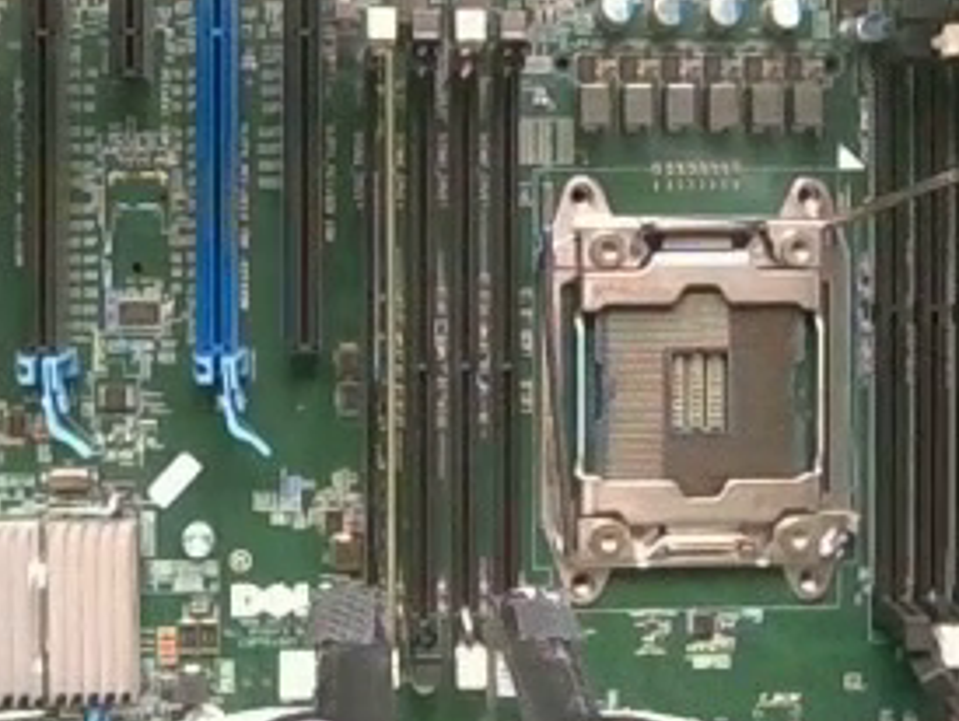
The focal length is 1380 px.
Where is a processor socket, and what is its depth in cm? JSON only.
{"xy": [694, 330], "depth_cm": 33.4}
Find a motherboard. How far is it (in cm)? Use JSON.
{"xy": [407, 155], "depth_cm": 33.3}
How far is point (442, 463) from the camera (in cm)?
33.2
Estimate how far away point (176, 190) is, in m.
0.33
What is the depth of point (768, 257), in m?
0.34
